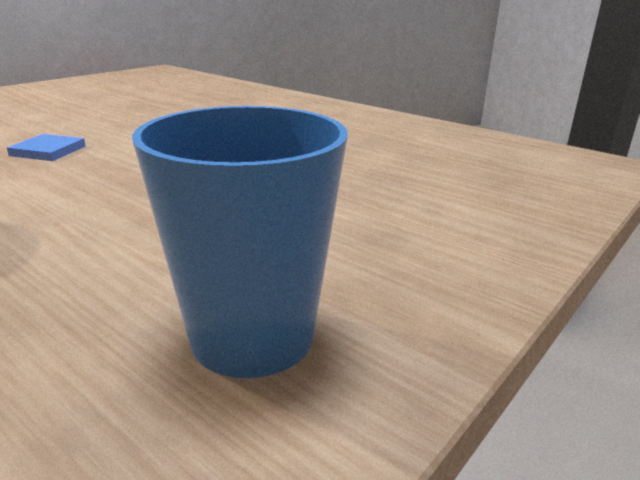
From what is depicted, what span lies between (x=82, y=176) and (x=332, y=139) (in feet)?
0.95

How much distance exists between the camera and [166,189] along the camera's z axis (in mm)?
181

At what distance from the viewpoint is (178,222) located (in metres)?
0.19

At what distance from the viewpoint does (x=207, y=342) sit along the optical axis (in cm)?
21.7

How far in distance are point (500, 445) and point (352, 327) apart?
1265 mm

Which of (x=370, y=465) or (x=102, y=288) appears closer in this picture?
(x=370, y=465)

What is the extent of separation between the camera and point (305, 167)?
17.8cm

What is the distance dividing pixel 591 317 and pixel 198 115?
6.319ft

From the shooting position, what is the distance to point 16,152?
46.5 cm

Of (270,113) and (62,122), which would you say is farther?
(62,122)

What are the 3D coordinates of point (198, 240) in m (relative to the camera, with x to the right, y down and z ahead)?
(-0.043, 0.000, 0.187)

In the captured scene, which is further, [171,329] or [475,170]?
[475,170]

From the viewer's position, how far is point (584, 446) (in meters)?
1.34

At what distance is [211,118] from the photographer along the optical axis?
234mm

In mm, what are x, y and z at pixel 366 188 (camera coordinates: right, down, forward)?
(36, -40, 418)

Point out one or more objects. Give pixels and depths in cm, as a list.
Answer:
- cup (244,227): 18.1 cm

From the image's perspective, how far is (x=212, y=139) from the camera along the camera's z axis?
0.24 meters

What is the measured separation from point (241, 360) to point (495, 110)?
408.0cm
